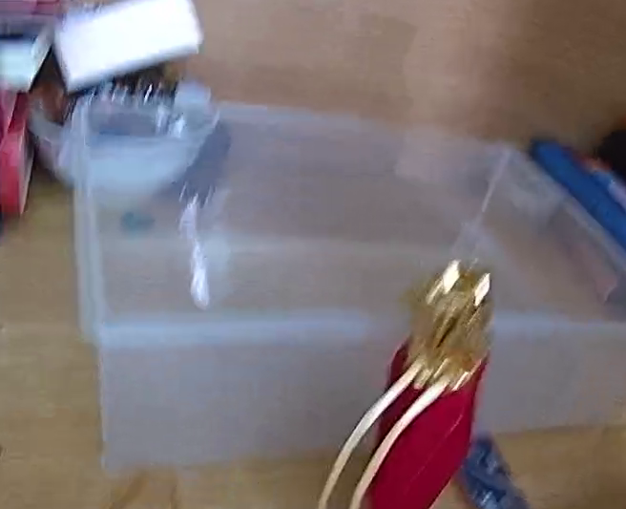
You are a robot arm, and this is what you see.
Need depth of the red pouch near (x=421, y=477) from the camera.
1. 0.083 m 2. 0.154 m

2

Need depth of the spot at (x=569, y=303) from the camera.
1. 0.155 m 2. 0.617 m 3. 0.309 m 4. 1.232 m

3

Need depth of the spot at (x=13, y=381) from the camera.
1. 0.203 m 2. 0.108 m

1

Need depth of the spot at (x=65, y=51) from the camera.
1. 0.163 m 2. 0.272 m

2

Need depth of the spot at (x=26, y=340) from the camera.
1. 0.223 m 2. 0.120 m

1

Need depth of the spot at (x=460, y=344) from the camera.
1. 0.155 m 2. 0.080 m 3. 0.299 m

1

